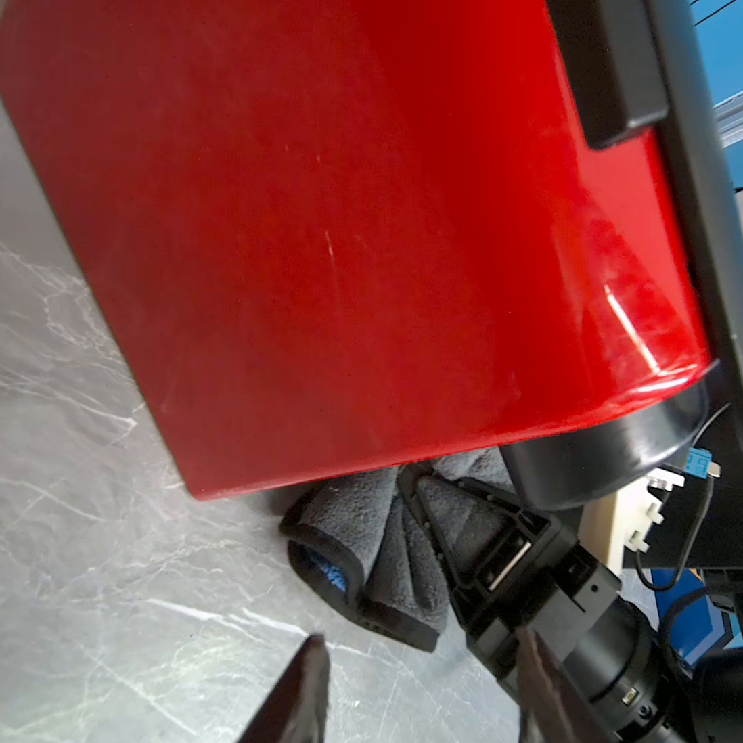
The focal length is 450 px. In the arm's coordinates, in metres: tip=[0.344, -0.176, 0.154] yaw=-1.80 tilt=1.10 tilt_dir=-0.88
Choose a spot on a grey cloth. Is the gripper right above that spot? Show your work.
Grey cloth: pixel (361, 553)
Where the gripper would land: (156, 611)
Error right in the picture ~ 0.071 m
Error up in the picture ~ 0.021 m
Picture right, in the arm's axes = (cos(yaw), sin(yaw)) = (cos(-1.80), sin(-1.80)) = (-0.227, -0.974)
Picture up, in the arm's axes = (-sin(yaw), cos(yaw)) = (0.974, -0.227)
Move = error right * picture right + error up * picture up = 0.071 * (-0.227, -0.974) + 0.021 * (0.974, -0.227) = (0.004, -0.074) m
Goal = tip + move = (0.344, -0.176) + (0.004, -0.074) = (0.348, -0.250) m
Length of the move = sqrt(0.004**2 + (-0.074)**2) = 0.074 m
Lined up (within 0.02 m)? 0.074 >= 0.02, so no
